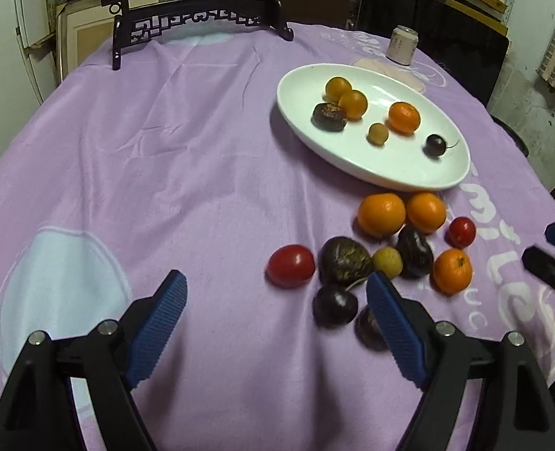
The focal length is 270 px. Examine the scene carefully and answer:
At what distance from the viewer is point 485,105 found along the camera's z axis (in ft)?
3.940

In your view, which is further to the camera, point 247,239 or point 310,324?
point 247,239

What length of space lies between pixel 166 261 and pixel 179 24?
1.683ft

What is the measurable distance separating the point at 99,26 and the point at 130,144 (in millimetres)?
1204

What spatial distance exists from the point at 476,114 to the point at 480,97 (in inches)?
48.90

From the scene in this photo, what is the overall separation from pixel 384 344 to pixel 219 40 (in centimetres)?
58.4

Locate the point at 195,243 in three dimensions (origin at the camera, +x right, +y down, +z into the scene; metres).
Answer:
(-0.061, 0.014, 0.198)

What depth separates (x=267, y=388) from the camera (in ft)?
0.482

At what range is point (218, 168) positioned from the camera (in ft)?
0.805

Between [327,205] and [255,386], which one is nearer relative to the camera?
[255,386]

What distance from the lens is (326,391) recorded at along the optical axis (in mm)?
149

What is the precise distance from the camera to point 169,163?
24.1 centimetres

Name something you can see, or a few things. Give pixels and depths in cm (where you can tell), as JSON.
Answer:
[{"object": "drink can", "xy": [402, 45], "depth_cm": 47.6}, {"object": "dark passion fruit", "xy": [329, 116], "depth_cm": 28.1}, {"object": "black stand", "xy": [196, 18], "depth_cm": 43.1}, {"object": "white plate", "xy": [409, 178]}, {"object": "dark cherry", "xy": [435, 145], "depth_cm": 27.9}]

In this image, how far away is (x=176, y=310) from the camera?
0.340 feet

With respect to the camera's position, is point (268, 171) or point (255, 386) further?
point (268, 171)

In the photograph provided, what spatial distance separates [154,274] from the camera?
0.177 meters

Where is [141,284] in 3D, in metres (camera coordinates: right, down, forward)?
(-0.093, 0.043, 0.170)

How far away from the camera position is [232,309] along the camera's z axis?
0.577 feet
